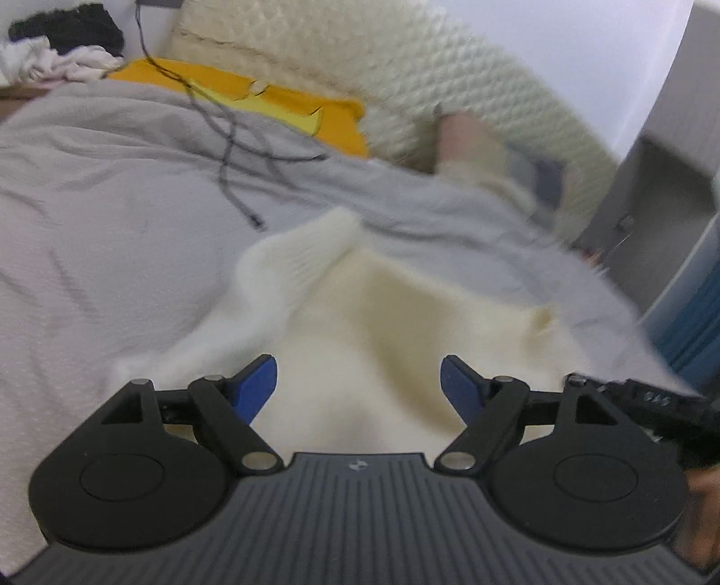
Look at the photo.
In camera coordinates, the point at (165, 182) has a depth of 33.9 cm.
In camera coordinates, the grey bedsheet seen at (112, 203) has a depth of 26.6 cm.
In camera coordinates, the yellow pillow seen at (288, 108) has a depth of 64.1 cm.
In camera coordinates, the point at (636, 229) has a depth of 135.9 cm.
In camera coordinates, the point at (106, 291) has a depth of 19.2 cm.
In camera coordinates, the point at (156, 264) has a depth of 24.5 cm.
